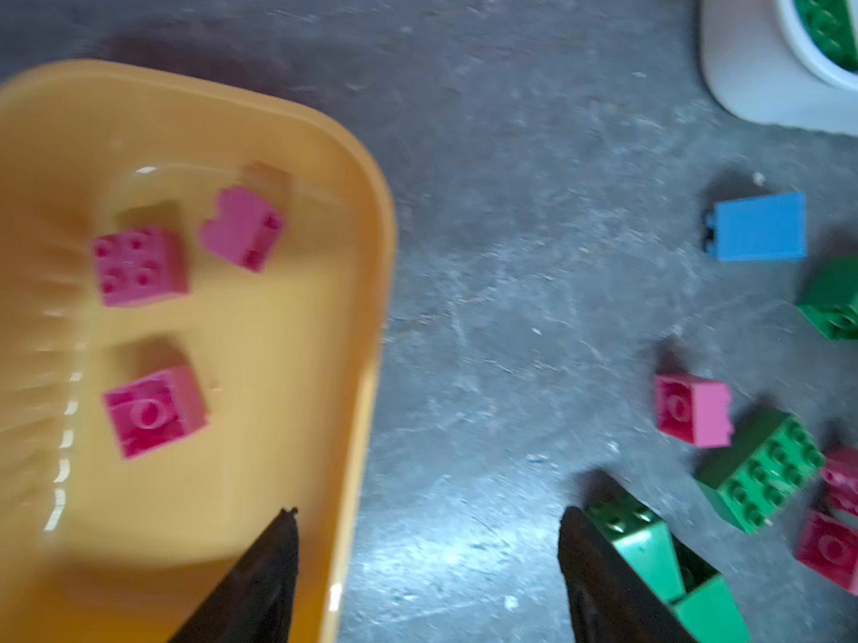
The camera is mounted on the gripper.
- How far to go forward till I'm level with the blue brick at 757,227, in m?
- 0.158 meters
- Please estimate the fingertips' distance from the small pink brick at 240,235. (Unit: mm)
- 150 millimeters
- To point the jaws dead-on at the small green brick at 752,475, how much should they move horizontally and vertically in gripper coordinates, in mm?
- right 188 millimeters, down 99 millimeters
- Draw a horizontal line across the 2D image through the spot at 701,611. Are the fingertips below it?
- no
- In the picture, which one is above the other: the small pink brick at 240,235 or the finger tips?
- the small pink brick at 240,235
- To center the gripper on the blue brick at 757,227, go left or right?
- right
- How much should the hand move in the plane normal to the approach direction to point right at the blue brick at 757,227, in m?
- right 0.189 meters, up 0.022 meters
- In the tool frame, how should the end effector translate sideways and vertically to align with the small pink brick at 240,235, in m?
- left 0.085 meters, up 0.030 meters
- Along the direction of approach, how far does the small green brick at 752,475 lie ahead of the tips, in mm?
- 101 millimeters
